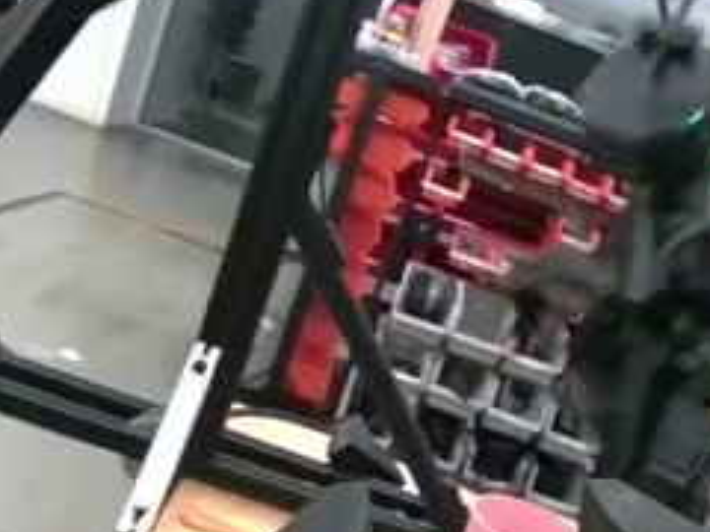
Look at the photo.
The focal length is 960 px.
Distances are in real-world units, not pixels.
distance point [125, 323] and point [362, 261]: 1.16 m
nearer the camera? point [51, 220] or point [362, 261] point [362, 261]
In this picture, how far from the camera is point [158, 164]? 5.49 m
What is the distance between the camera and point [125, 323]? 3.48 m
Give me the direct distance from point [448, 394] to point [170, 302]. 1.86 m
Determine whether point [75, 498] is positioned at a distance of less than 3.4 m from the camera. yes
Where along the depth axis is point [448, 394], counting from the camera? 2.32 m
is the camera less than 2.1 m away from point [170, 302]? no
